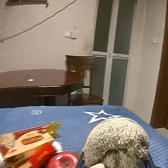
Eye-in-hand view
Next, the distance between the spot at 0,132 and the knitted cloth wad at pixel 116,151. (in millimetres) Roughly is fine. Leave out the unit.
500
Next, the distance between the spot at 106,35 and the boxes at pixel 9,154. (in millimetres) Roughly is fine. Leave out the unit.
2402
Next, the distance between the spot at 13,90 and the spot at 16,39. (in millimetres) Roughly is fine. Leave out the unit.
1304
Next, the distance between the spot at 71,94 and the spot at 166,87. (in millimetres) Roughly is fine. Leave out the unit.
1372
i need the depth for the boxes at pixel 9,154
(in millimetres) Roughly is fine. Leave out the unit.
259
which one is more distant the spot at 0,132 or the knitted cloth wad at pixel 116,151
spot at 0,132
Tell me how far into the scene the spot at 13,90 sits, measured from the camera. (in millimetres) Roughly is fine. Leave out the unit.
1090
